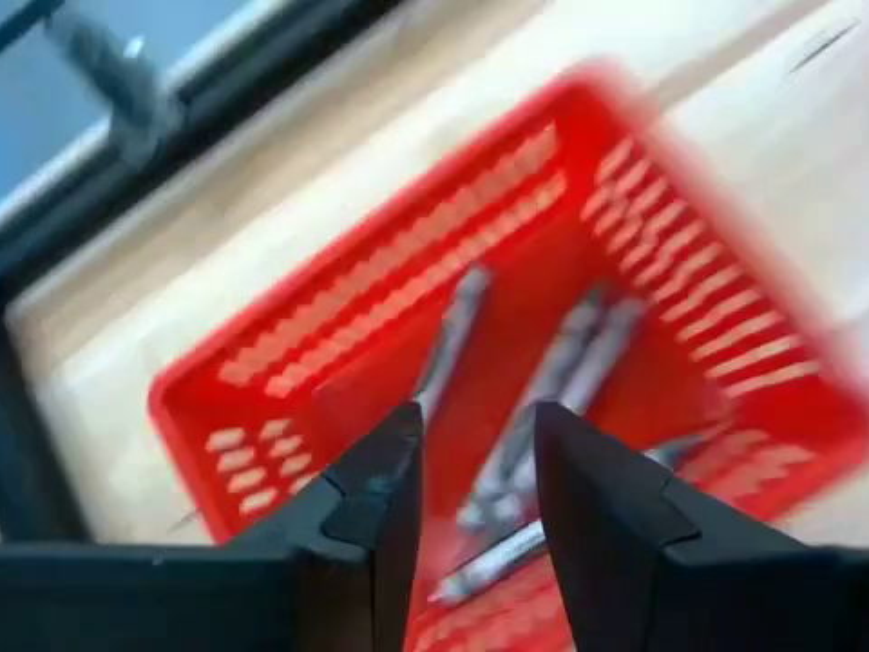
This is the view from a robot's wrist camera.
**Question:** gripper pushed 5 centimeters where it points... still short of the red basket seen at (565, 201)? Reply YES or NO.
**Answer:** YES

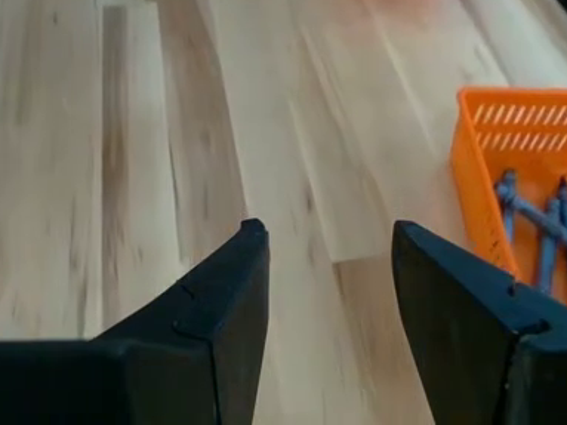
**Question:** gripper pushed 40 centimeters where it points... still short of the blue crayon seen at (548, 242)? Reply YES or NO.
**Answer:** NO

